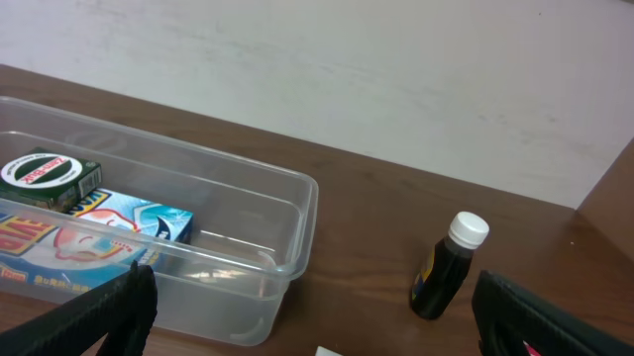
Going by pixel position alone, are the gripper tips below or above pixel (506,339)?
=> Above
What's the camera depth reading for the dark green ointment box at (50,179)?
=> ~27.3 centimeters
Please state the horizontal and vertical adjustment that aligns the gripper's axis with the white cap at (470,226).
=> Right 13.4 centimeters; down 8.4 centimeters
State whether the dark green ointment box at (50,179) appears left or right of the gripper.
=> Left
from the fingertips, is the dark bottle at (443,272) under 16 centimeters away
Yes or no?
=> No
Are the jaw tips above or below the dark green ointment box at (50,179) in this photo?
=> Below
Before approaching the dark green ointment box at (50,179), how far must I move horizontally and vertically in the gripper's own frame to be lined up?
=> Left 22.7 centimeters; down 4.4 centimeters
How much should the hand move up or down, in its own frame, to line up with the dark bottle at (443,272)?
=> Down 13.1 centimeters
